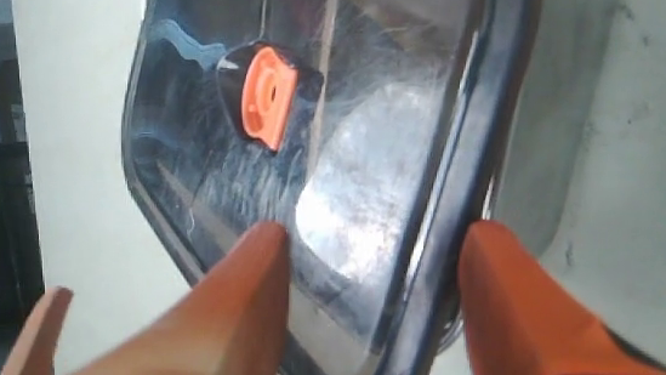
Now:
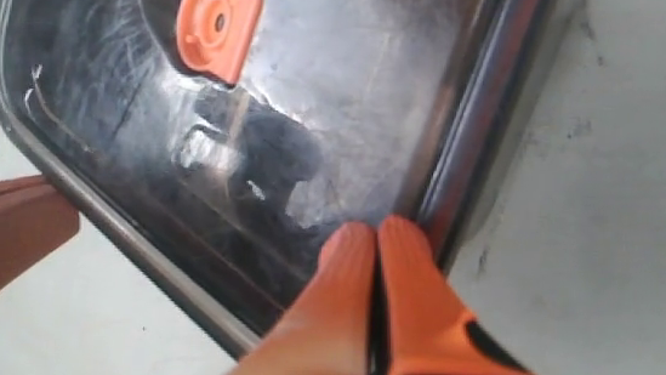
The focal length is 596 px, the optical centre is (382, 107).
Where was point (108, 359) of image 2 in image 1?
hidden
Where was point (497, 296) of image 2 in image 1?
[591, 288]
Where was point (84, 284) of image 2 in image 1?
hidden
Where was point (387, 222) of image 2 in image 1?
moved
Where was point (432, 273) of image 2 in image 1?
on the gripper
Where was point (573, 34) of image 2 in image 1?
[614, 20]
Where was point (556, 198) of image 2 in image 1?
[628, 185]
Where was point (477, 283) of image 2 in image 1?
[569, 277]
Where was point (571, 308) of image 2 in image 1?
[664, 292]
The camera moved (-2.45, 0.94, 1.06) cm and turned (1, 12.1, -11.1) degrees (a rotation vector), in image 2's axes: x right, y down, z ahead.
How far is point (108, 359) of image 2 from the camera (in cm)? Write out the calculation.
Match in image 1: hidden, so can't triangulate
Depth ~ 32.9 cm
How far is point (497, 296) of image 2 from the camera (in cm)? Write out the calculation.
Match in image 1: (591, 288)
Lens distortion: small
With the camera's turn undone = (591, 288) rotated by (-1, -12.1, 11.1) degrees = (422, 315)
Disparity in x = 422 - 497 = -75 px
Pixels from centre = 422 - 382 = 40 px
Depth = (focal length * move right - pixels from centre * move ahead) / disparity = (596 * (-2.45) - 40 * 1.06) / (-75) = (-1460.2 - 42.4) / (-75) = -1502.6 / (-75) = 20.0 cm
